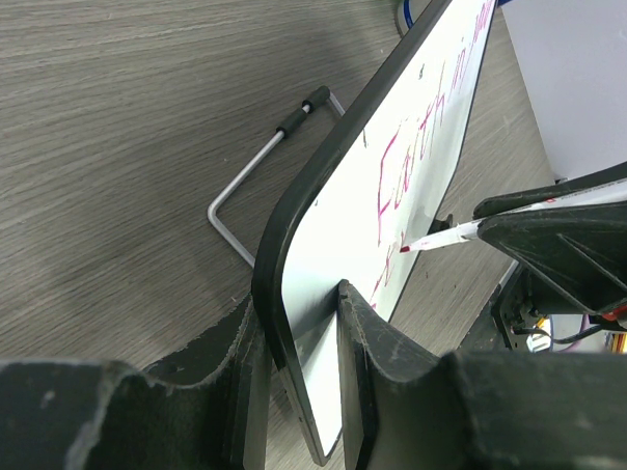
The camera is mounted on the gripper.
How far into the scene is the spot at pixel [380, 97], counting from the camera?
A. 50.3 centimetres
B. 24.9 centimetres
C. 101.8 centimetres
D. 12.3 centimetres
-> D. 12.3 centimetres
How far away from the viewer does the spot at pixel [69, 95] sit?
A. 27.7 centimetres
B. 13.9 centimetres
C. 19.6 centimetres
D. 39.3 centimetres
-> C. 19.6 centimetres
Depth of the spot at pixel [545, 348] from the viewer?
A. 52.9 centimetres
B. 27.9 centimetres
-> A. 52.9 centimetres
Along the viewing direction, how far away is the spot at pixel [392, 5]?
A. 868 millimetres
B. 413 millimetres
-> B. 413 millimetres
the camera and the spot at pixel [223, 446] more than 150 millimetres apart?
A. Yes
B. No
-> B. No
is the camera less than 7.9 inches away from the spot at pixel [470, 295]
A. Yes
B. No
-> B. No
